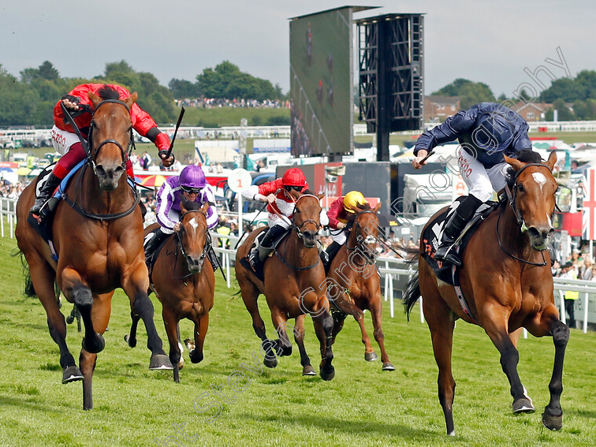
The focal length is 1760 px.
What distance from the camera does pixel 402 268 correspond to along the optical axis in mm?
34674

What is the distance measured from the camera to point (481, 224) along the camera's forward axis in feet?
42.5

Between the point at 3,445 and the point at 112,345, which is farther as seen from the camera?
the point at 112,345

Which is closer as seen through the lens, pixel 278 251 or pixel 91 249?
pixel 91 249

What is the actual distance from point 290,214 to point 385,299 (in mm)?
14460

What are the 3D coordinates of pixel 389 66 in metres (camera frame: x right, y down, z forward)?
(3.00, -5.17, 58.14)

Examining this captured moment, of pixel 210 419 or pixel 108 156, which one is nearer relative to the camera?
pixel 108 156

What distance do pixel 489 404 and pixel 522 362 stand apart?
7727 millimetres

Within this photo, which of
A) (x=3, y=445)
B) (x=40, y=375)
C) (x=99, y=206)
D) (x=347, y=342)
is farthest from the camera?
(x=347, y=342)

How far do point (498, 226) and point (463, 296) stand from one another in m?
0.91

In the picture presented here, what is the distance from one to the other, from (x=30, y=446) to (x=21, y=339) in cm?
1173

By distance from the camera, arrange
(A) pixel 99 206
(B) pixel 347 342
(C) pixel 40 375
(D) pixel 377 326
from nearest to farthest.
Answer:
(A) pixel 99 206
(C) pixel 40 375
(D) pixel 377 326
(B) pixel 347 342

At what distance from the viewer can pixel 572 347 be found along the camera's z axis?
2786cm

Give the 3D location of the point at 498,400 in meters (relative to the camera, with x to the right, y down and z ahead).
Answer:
(2.06, 1.82, 18.13)

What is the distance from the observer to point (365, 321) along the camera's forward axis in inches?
1231

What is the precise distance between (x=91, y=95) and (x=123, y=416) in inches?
106

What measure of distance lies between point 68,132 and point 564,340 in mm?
5012

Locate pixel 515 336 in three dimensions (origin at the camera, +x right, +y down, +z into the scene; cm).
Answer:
(169, 88, 1374)

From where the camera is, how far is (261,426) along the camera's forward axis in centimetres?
1365

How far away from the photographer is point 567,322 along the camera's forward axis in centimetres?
3042

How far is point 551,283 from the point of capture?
12.1 meters

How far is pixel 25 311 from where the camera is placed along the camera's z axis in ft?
92.4

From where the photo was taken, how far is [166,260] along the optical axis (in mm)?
18479
